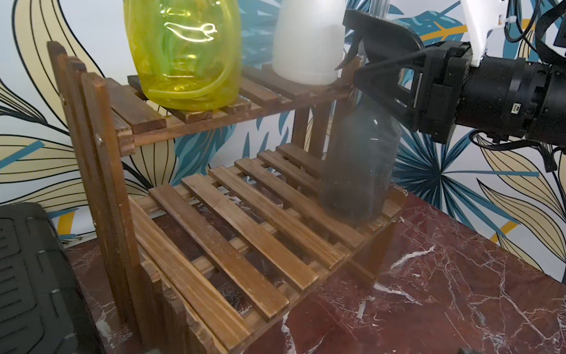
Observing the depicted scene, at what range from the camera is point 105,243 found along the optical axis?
32.8 cm

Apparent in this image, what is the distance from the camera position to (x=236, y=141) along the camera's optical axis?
2.195 ft

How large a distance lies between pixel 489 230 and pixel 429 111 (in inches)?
22.78

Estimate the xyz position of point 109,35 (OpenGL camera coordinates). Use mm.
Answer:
(-231, 179, -449)

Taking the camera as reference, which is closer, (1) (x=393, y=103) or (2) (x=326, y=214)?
(1) (x=393, y=103)

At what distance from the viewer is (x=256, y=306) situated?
10.34 inches

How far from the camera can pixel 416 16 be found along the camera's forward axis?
0.698 metres

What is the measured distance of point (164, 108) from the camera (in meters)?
0.267

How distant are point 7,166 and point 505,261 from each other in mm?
821

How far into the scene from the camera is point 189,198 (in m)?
0.391

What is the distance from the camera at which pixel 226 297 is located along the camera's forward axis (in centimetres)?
28.0

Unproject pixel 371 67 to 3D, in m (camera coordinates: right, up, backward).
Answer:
(0.087, 0.099, -0.297)

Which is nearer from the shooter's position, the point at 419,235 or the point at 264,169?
the point at 264,169

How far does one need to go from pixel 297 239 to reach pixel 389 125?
0.488 ft

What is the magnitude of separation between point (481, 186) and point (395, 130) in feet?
1.589

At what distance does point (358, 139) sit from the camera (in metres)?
0.325

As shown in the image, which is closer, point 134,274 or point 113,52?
point 134,274

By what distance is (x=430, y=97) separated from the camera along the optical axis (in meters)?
0.252

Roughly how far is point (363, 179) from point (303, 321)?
0.211 m

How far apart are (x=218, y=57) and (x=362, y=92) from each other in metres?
0.146

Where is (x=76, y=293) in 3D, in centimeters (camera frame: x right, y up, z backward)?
(-21.9, -11.8, -35.1)

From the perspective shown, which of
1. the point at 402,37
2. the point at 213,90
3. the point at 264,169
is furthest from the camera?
the point at 264,169

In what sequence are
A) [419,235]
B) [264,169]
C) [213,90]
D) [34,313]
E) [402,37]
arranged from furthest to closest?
[419,235] > [264,169] > [34,313] > [402,37] > [213,90]
